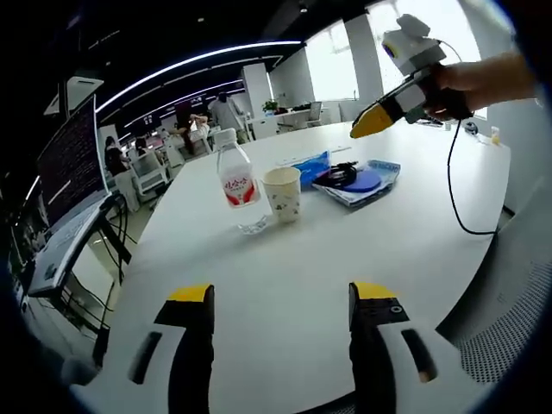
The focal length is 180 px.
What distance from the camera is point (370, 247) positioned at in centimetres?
23.3

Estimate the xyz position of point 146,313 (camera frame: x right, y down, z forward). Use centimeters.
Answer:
(-20.9, 16.6, 18.4)

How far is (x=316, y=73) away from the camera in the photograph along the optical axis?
12.168 feet

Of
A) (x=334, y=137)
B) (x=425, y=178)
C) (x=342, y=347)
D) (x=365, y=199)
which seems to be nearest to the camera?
(x=342, y=347)

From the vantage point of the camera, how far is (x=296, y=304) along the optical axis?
187 millimetres

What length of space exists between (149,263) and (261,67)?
252.15 inches

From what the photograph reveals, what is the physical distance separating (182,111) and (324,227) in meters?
3.309

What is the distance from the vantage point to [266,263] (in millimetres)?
250

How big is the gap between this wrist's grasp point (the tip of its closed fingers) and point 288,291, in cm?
9.6

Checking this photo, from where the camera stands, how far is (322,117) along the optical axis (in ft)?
11.066

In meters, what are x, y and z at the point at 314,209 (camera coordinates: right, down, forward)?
(0.062, 0.007, 0.342)

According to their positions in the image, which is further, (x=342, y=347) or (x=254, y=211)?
(x=254, y=211)

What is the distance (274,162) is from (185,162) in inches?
82.89

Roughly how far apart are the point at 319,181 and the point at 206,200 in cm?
30.6

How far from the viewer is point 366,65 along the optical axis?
7.344ft

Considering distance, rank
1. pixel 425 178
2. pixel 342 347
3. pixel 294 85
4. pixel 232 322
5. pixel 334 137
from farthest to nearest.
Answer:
pixel 294 85
pixel 334 137
pixel 425 178
pixel 232 322
pixel 342 347

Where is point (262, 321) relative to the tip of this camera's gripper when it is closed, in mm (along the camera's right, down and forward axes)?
(-19, 79, 50)

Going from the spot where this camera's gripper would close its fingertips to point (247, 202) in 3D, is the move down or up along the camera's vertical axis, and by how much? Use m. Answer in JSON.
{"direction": "up", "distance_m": 0.056}

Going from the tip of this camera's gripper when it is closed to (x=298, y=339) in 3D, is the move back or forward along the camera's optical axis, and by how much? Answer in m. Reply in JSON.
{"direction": "forward", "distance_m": 0.024}

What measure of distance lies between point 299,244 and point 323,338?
5.82 inches

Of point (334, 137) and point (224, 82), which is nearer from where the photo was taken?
point (334, 137)

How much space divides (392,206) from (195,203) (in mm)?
484

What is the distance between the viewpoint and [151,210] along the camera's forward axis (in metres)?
2.467

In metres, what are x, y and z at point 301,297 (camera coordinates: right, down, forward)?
(0.023, 0.107, 0.194)

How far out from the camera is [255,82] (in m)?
4.835

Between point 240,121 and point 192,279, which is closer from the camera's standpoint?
point 192,279

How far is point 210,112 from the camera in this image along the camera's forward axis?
2.558 metres
